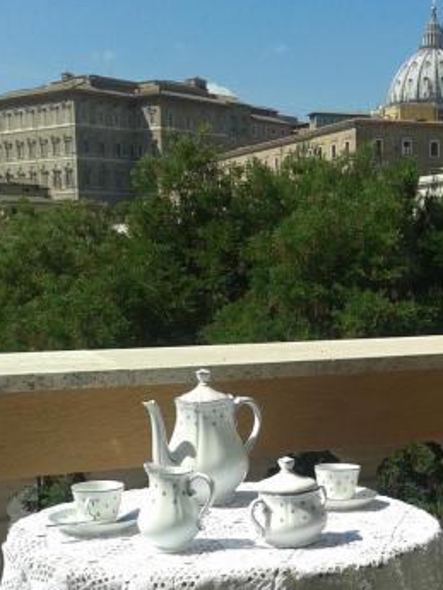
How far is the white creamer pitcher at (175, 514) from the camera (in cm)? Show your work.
Edges: (175, 466), (175, 553)
True size ≈ 14.2 cm
Size in the image = 553 - 466 = 87 px
Focal length ≈ 1070 px
Depth = focal length * true size / size in the image = 1070 * 14.2 / 87 = 174.6 cm
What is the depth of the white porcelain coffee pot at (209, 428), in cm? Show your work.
Edges: (143, 402), (247, 474)
True size ≈ 23.4 cm
Size in the image = sqrt((247 - 143)^2 + (474 - 402)^2) = 126 px
Depth = focal length * true size / size in the image = 1070 * 23.4 / 126 = 198.7 cm
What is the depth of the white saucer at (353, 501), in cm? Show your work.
Edges: (326, 507), (376, 493)
True size ≈ 10.0 cm
Size in the image = sqrt((376 - 326)^2 + (507 - 493)^2) = 52 px
Depth = focal length * true size / size in the image = 1070 * 10.0 / 52 = 205.8 cm
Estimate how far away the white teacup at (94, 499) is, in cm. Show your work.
Edges: (71, 492), (123, 492)
True size ≈ 9.2 cm
Size in the image = 123 - 71 = 52 px
Depth = focal length * true size / size in the image = 1070 * 9.2 / 52 = 189.3 cm
